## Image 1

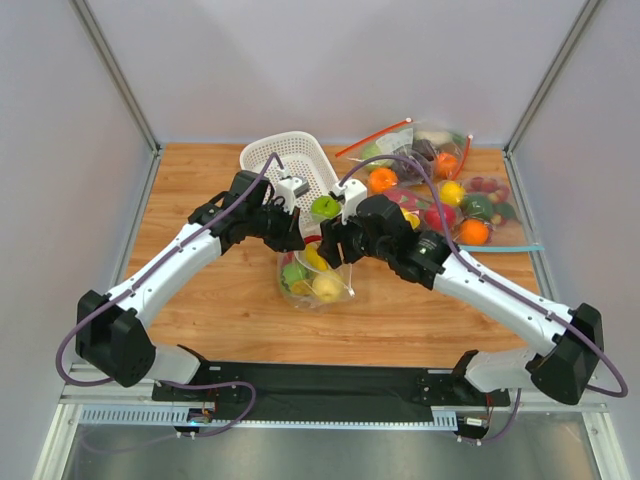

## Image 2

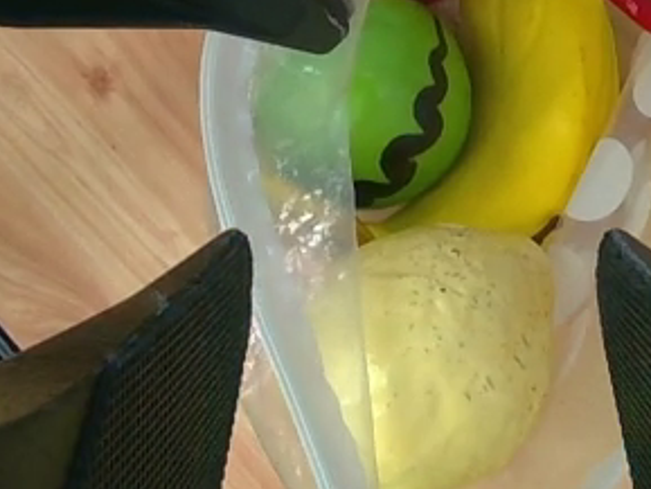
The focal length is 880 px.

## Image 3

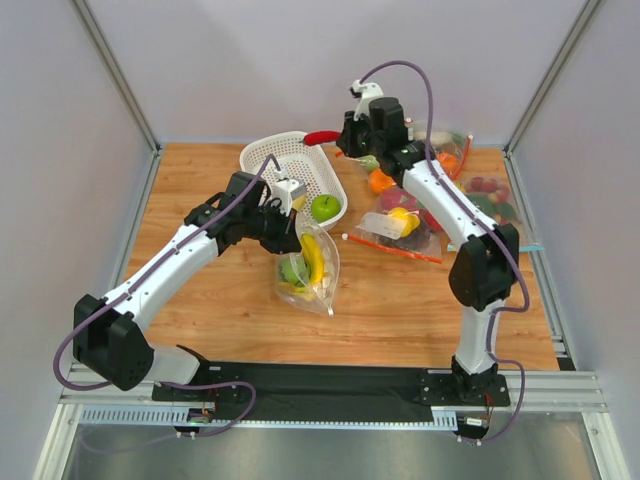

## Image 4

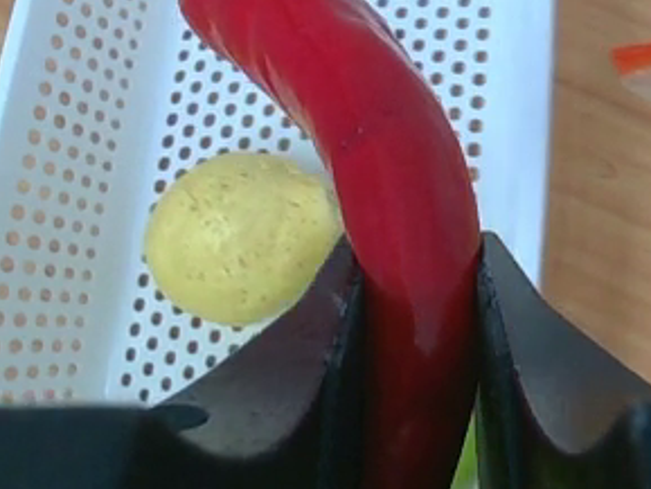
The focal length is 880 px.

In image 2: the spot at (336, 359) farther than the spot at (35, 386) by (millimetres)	127
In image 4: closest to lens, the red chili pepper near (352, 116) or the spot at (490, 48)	red chili pepper near (352, 116)
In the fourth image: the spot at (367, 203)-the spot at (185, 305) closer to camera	spot at (367, 203)
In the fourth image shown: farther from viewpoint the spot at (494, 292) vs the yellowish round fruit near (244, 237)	yellowish round fruit near (244, 237)
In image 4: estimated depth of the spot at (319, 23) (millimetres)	135
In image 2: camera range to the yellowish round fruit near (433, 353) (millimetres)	229
